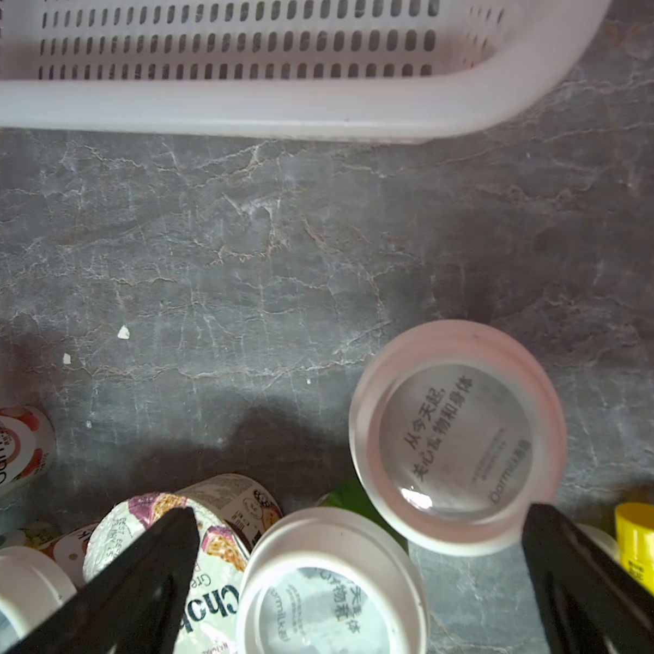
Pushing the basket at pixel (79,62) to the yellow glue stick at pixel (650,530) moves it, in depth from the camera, closer
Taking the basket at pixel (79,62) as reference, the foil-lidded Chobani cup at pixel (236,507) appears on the right side in the photo.
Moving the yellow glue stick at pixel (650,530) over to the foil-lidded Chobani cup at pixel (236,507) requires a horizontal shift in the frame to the left.
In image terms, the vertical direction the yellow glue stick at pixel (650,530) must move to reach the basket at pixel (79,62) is up.
